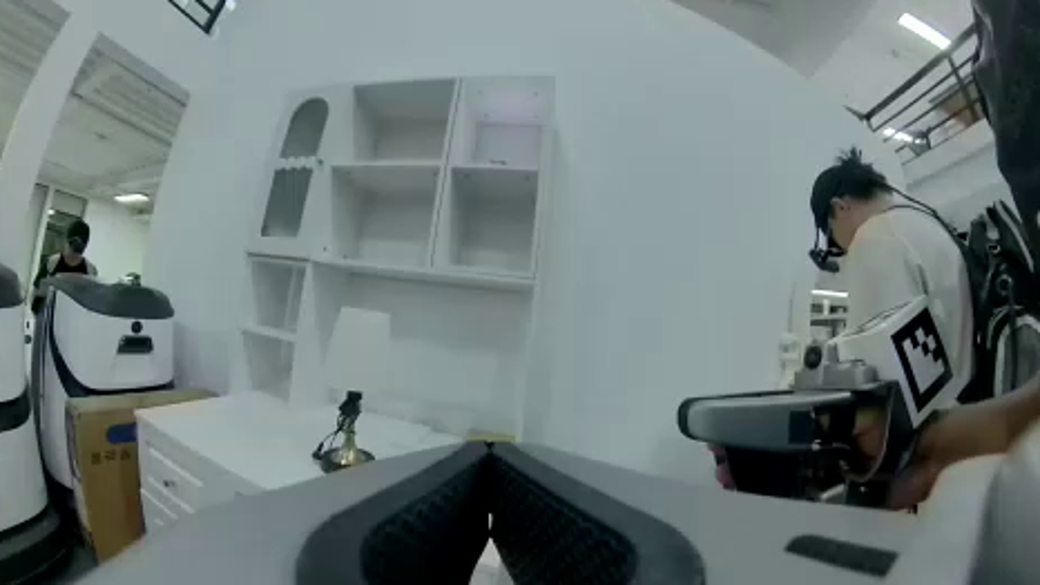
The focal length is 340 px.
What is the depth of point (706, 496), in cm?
6.5
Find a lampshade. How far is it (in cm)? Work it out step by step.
Location: (358, 358)
Edges: (355, 389), (361, 309)
Span in pixels = √((361 − 355)² + (389 − 309)²) = 80 px
Actual span ≈ 17.5 cm
Distance = focal length × actual span / span in pixels = 340 × 17.5 / 80 = 74.4 cm
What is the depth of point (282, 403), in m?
1.028
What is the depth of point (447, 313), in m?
1.152
